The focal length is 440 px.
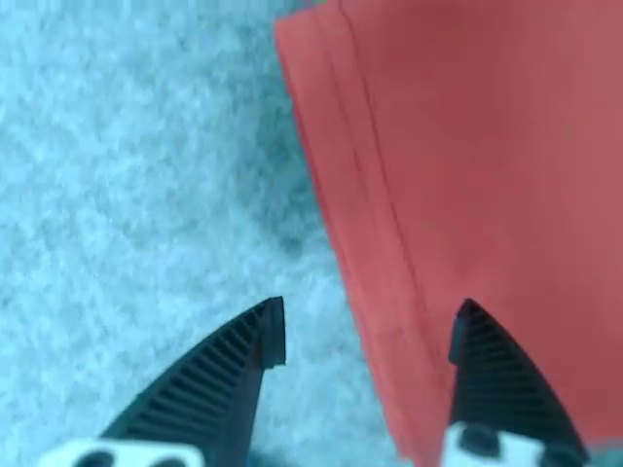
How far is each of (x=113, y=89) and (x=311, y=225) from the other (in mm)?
73

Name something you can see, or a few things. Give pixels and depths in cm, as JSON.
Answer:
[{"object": "hem", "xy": [331, 224], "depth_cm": 13.8}]

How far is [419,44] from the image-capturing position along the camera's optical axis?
0.12 m

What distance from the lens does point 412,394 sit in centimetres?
14.9

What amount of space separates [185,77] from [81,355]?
0.339 ft

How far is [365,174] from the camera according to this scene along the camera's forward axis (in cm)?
13.3

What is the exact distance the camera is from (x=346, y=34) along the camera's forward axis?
12.3 cm

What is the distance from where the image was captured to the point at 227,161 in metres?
0.14

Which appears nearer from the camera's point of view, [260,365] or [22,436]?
[260,365]

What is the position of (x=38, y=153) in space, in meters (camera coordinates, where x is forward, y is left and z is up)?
(0.139, 0.086, 0.025)

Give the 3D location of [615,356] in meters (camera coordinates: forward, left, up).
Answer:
(0.141, -0.098, -0.039)

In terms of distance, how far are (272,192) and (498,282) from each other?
0.252ft

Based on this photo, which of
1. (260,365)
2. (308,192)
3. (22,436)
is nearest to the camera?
(260,365)

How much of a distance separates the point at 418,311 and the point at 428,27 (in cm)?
8.4

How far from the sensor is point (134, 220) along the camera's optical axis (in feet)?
0.47

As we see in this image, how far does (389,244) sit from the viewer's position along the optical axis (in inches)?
5.40

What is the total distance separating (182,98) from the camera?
0.13m
